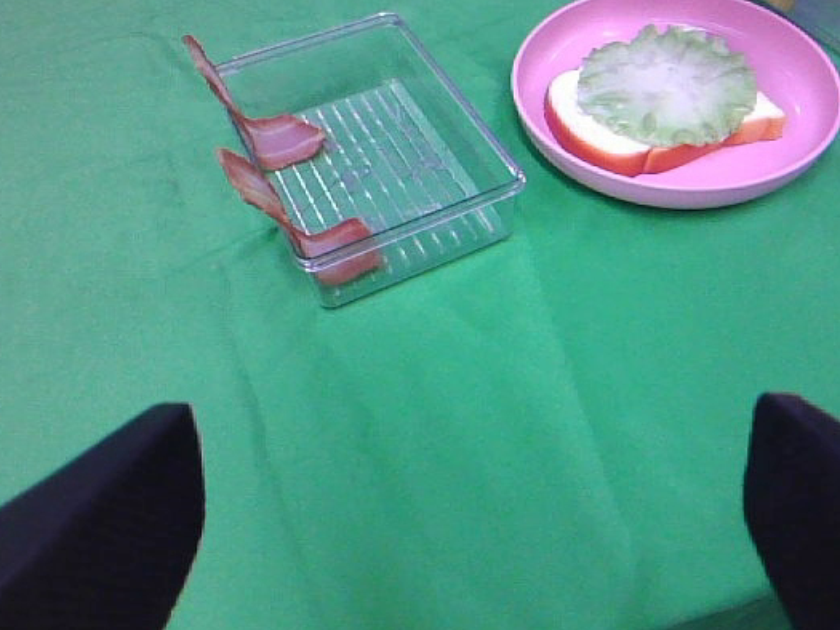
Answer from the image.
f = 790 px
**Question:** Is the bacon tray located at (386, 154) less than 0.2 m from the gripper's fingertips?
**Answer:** no

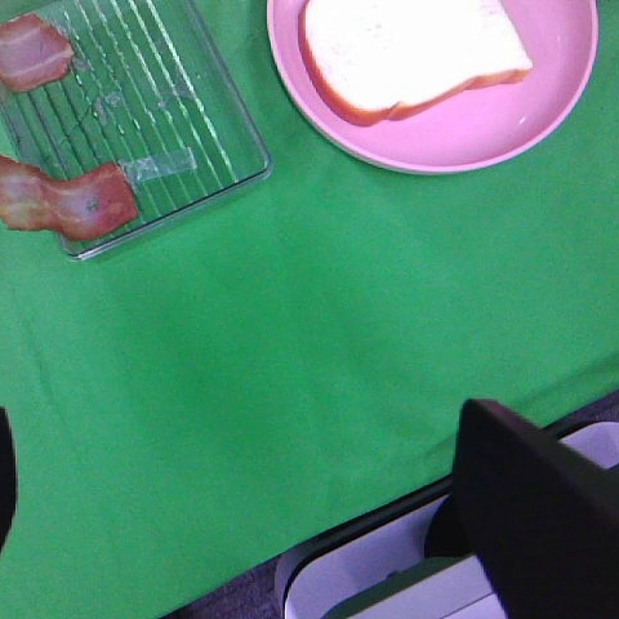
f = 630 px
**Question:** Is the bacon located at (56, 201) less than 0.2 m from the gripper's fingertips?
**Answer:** no

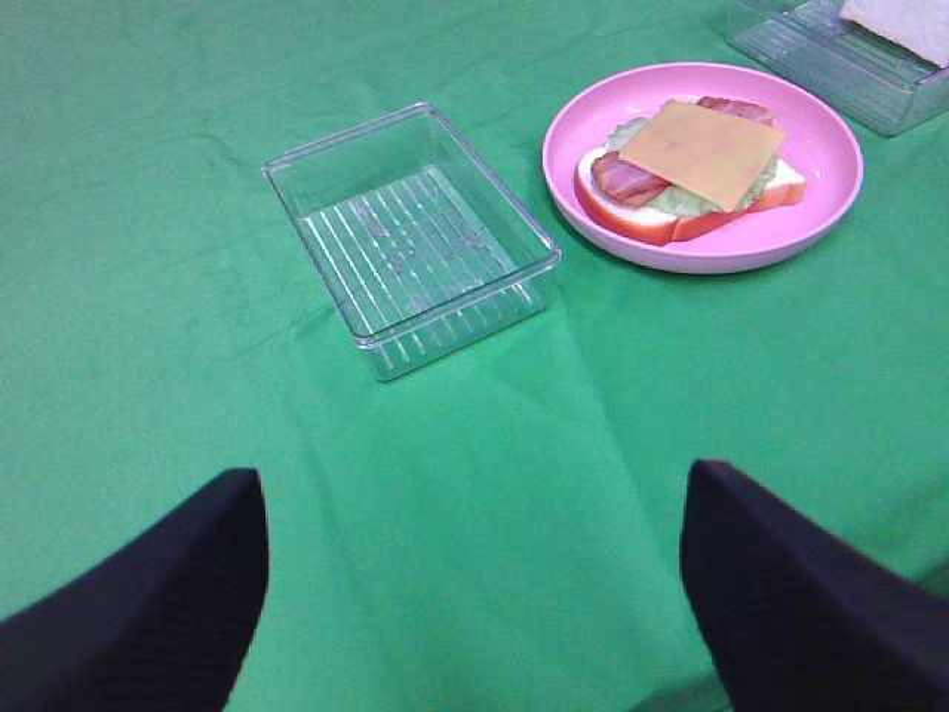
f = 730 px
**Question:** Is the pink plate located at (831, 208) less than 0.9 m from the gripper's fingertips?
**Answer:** yes

